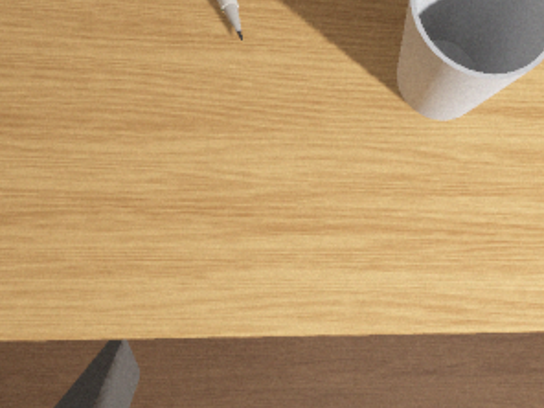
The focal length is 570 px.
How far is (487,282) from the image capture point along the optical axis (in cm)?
36.5

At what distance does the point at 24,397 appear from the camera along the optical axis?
0.990m

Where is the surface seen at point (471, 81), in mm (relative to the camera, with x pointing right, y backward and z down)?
(112, -314, -68)

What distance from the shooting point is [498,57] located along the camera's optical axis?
37.2 cm

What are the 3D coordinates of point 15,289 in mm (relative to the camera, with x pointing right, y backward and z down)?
(-149, -360, 52)

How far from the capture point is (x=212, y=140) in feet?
1.267

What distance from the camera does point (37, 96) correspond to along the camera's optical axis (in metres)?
0.391

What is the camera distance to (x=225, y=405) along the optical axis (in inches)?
38.90

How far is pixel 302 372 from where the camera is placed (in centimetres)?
100.3

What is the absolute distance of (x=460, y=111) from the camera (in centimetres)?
37.1
